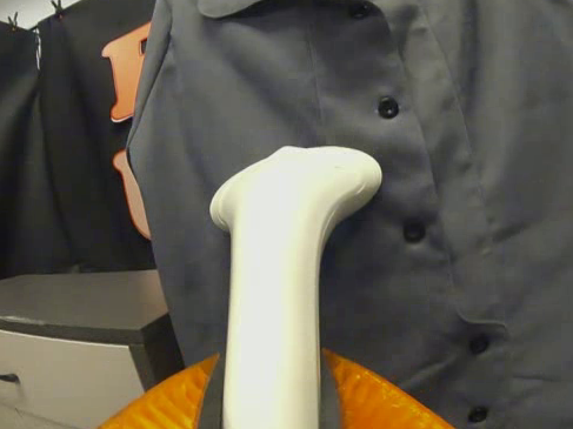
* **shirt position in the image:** (448, 206)
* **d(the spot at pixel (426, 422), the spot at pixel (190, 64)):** 332 millimetres
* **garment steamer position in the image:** (278, 347)
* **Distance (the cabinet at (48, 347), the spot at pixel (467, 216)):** 407 millimetres
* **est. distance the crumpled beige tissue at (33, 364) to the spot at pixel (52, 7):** no crumpled beige tissue visible
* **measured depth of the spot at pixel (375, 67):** 261 millimetres
